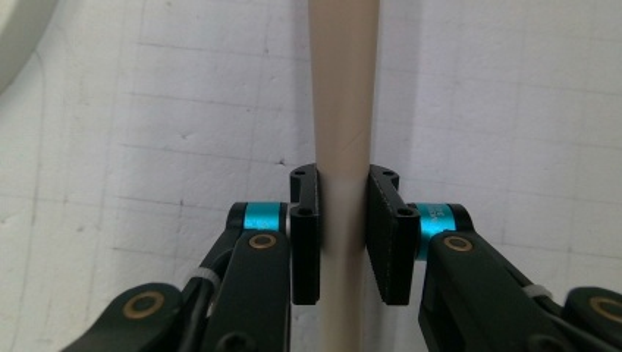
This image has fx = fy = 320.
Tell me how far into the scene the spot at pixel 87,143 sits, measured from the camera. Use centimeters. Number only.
12.0
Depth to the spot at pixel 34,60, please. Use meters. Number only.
0.120
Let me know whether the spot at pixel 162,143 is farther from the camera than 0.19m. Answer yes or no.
No
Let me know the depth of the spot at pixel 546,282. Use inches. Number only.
4.6
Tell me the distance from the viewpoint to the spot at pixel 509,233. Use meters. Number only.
0.116
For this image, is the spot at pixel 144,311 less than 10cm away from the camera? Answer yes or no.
Yes
